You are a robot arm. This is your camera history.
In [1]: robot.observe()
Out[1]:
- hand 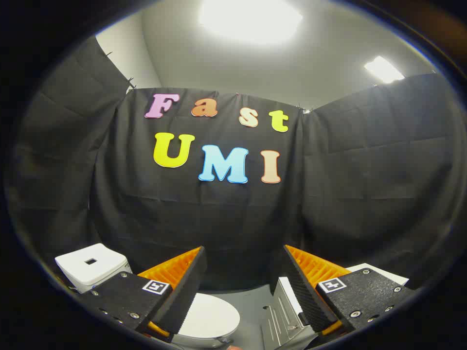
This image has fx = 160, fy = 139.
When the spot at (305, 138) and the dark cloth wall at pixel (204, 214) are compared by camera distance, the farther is the spot at (305, 138).
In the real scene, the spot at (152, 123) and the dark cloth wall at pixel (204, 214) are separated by 93 cm, point to point.
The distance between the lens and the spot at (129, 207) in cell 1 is 94 cm.
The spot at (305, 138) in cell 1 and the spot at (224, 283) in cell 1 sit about 161 cm from each other.
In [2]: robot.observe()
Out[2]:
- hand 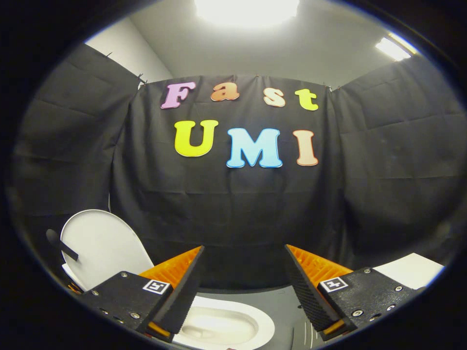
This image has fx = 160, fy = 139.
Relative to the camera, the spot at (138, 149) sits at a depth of 96 cm.
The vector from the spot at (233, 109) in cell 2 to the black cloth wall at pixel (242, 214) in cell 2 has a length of 84 cm.
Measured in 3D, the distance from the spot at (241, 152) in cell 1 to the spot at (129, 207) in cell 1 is 98 cm.
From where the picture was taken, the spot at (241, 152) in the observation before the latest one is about 118 cm away.
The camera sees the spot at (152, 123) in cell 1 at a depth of 109 cm.
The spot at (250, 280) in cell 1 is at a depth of 107 cm.
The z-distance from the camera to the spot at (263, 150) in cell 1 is 123 cm.
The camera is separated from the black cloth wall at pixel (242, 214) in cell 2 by 95 cm.
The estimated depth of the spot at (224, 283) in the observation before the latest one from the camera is 102 cm.
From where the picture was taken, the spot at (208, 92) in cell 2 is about 110 cm away.
